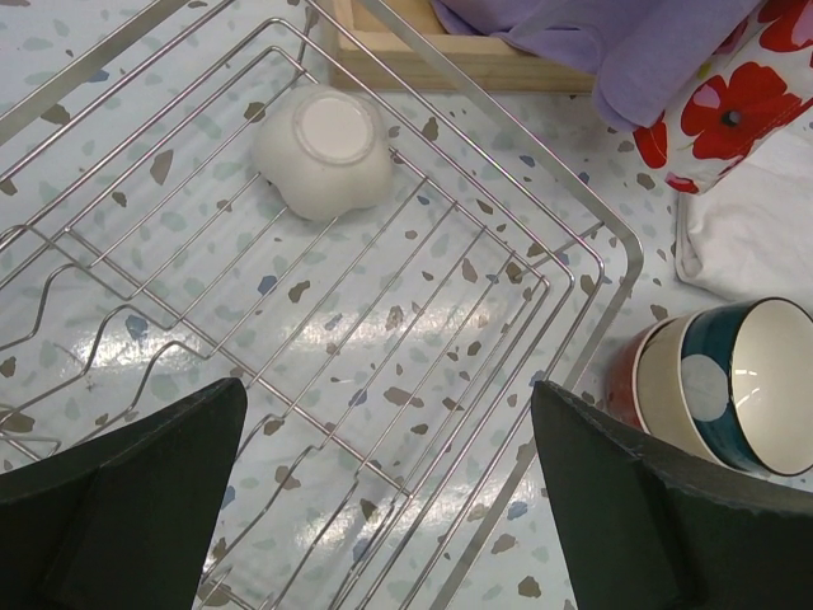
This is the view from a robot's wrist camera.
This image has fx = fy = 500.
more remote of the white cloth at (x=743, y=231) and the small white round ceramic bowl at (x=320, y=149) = The white cloth
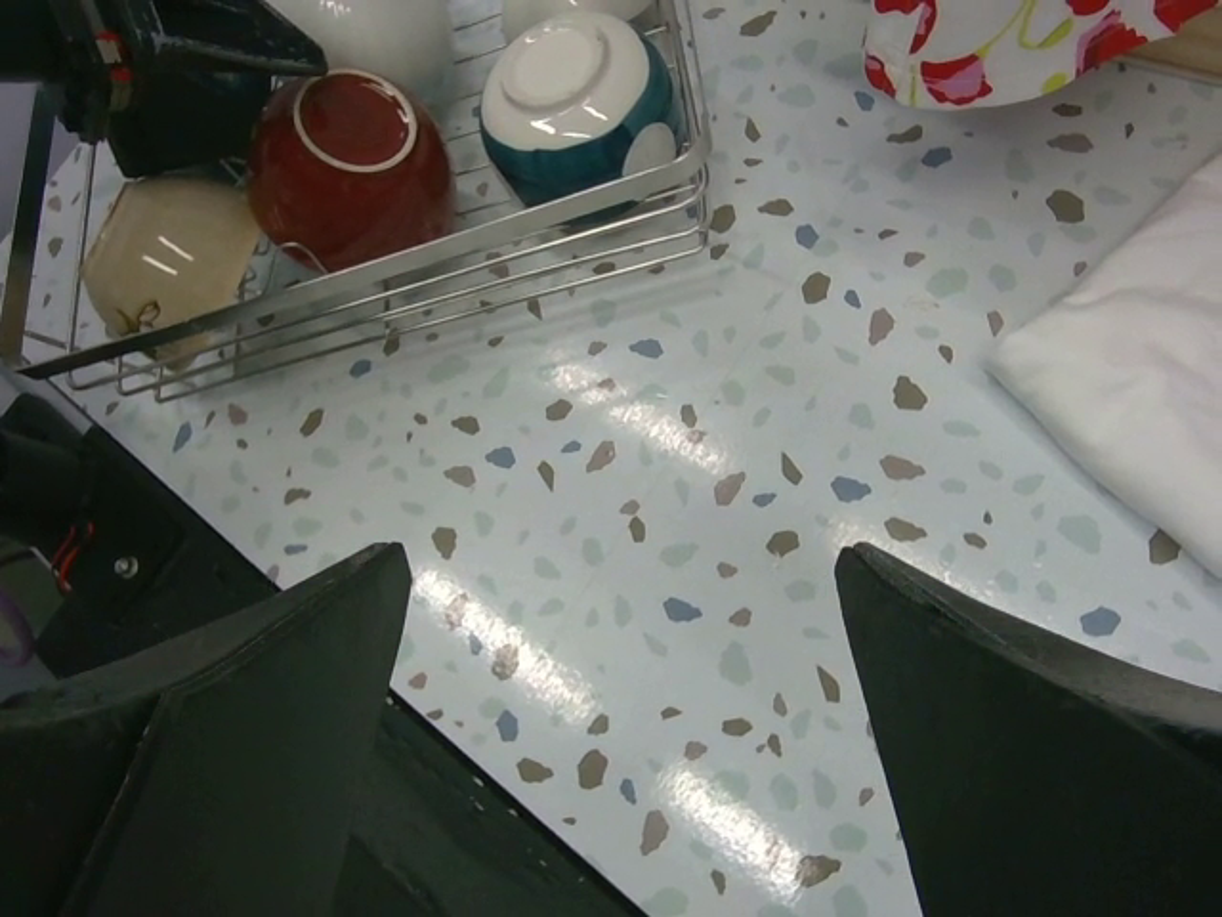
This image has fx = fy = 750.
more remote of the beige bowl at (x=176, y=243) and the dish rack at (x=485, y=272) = The dish rack
